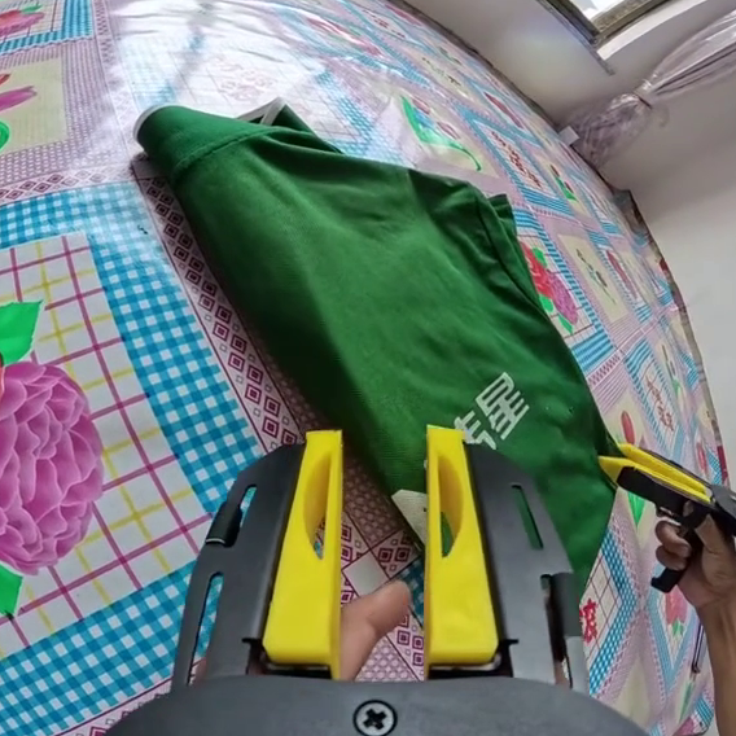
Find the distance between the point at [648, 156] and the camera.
approximately 1.452 meters
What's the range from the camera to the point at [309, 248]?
approximately 0.210 meters
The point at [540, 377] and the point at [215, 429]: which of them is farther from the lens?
the point at [540, 377]
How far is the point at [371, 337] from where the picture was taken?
approximately 0.219 meters
